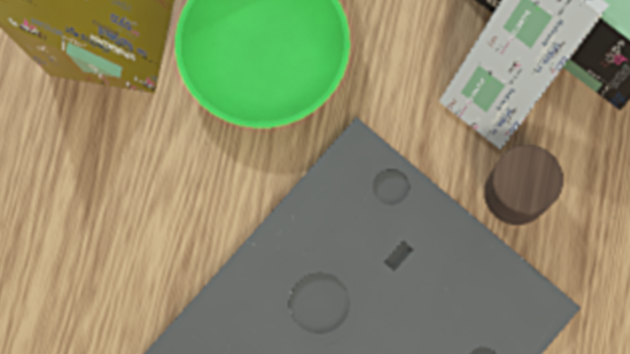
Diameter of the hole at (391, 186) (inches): 0.8
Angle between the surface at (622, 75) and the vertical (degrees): 0
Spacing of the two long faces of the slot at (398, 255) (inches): 0.3
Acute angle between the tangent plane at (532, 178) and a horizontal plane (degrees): 0
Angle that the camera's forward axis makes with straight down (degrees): 12
